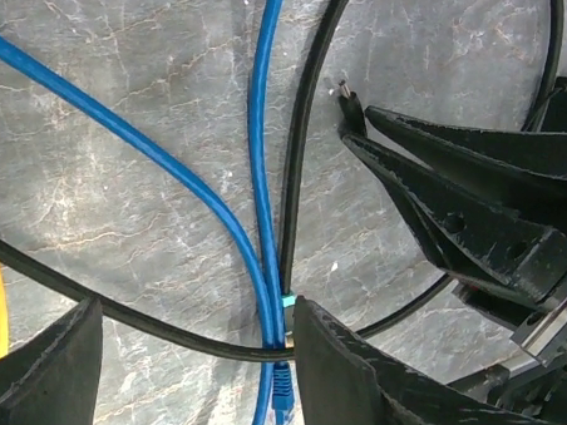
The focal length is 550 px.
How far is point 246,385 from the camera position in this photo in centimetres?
29.3

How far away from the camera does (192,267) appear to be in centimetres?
24.6

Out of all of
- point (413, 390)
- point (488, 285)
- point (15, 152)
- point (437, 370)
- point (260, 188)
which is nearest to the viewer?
point (413, 390)

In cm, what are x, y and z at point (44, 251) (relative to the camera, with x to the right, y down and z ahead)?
(-9.2, 1.5, 19.8)

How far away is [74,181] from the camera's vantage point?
7.76 inches

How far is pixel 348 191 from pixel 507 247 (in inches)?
4.20

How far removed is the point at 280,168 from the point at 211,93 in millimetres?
54

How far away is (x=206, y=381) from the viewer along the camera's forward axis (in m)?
0.27

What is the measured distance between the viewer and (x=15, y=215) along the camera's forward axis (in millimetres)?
187

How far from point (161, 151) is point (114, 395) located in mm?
117

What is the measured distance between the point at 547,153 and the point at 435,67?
110 mm

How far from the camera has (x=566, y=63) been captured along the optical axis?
1.257 ft

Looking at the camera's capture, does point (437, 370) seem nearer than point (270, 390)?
No

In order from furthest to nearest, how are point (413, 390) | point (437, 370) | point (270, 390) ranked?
point (437, 370) → point (270, 390) → point (413, 390)

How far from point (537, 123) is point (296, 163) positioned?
0.639 ft

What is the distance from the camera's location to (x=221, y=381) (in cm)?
28.0

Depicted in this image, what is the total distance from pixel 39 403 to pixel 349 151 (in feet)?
0.73

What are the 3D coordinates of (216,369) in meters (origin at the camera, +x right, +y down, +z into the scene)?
(-0.035, 0.081, 0.275)

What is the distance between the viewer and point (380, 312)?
34.9cm

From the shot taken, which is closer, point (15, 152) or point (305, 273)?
point (15, 152)

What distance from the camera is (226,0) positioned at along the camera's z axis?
21.5 cm

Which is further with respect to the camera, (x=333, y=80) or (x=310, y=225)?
(x=310, y=225)

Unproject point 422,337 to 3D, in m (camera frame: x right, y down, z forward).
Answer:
(0.095, 0.088, 0.391)
